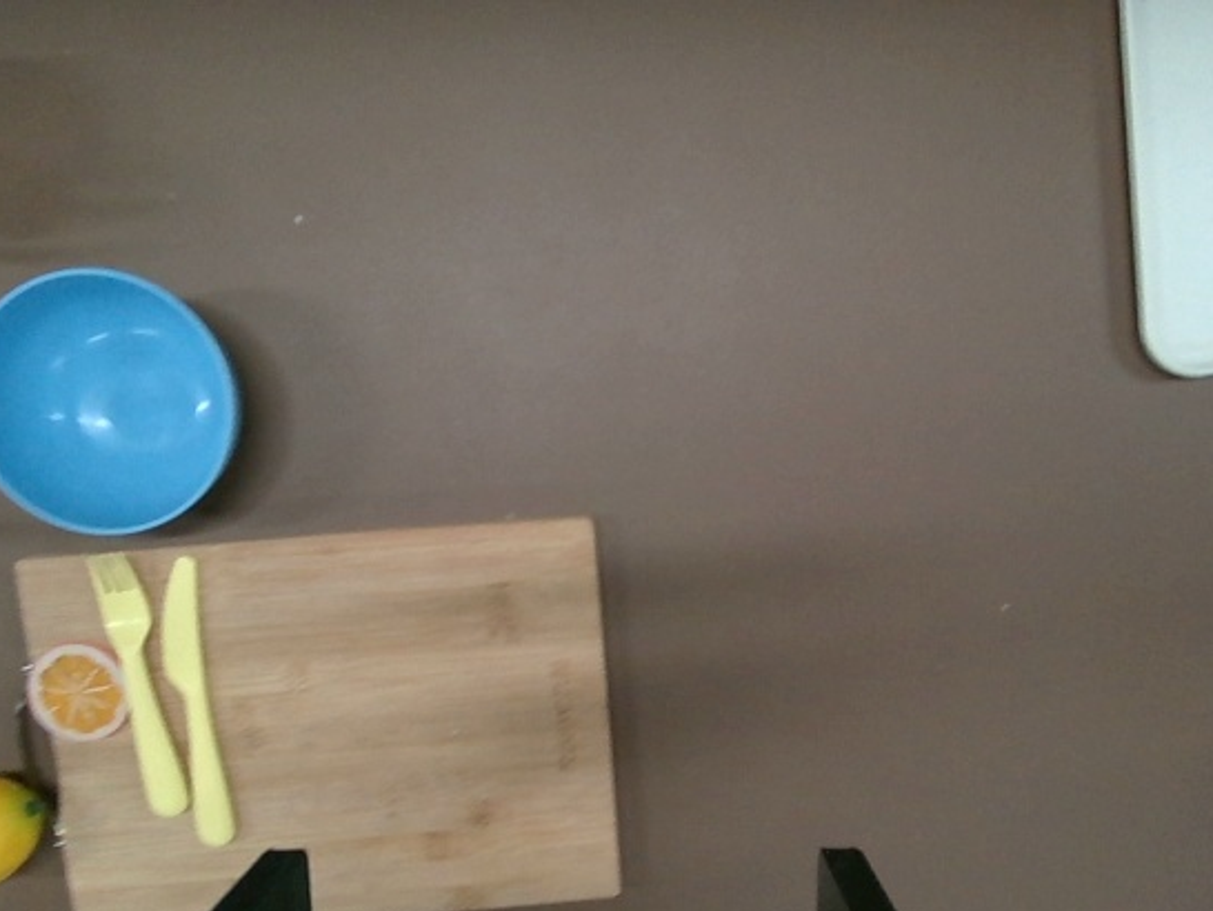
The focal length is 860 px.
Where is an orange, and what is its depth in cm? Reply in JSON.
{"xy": [76, 683], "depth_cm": 49.0}
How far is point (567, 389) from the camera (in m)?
0.504
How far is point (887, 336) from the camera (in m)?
0.512
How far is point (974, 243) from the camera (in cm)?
50.8
